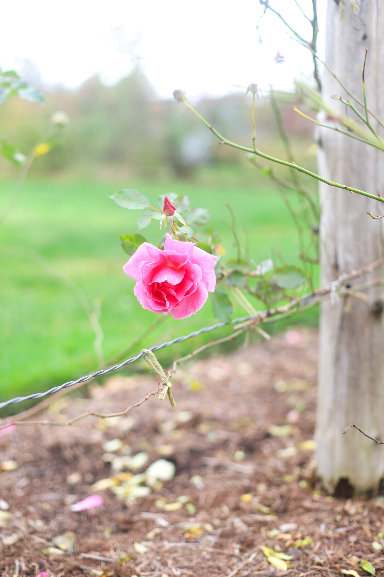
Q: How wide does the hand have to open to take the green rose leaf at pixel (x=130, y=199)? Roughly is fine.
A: around 2 cm
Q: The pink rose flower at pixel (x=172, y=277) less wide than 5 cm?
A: no
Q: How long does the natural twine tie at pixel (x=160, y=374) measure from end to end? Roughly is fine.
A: around 5 cm
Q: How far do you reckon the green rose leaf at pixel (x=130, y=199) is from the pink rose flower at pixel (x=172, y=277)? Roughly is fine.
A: around 10 cm
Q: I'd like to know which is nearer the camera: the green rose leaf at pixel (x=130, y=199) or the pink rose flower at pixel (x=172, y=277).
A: the pink rose flower
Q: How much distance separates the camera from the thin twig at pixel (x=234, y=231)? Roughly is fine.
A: around 62 cm
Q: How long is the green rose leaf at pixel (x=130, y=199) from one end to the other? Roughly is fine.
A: around 3 cm
